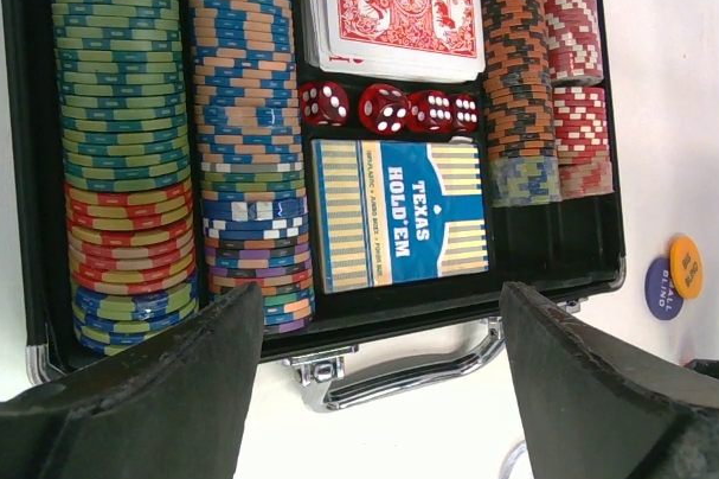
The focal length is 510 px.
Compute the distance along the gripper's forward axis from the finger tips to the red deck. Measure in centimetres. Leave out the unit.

15.0

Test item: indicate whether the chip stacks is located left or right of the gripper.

left

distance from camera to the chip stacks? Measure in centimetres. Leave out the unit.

16.0

